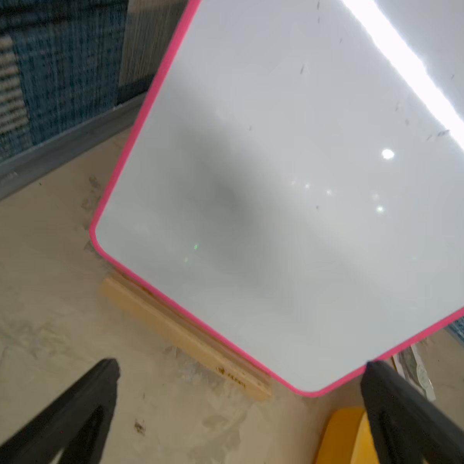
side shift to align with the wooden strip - Left by 2.3 inches.
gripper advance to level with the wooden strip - 4.3 inches.
